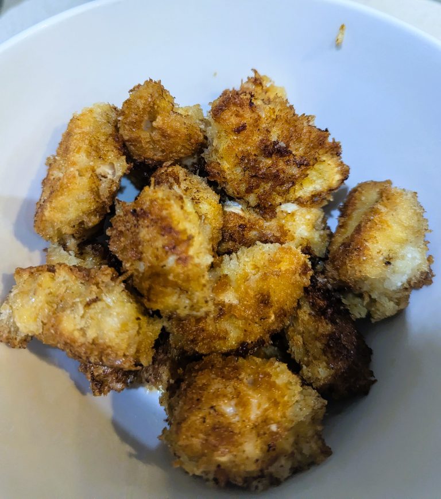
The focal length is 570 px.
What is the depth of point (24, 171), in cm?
17.9
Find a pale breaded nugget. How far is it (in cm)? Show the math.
Position in the image: (244, 422)
Edges: (166, 410), (321, 433)
Span in the image = √((321 - 166)² + (433 - 410)²) = 157 px
Real span ≈ 4.3 cm
Depth = focal length × real span / span in the image = 570 × 4.3 / 157 = 15.6 cm
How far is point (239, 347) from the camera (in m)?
0.169
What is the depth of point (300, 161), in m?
0.179
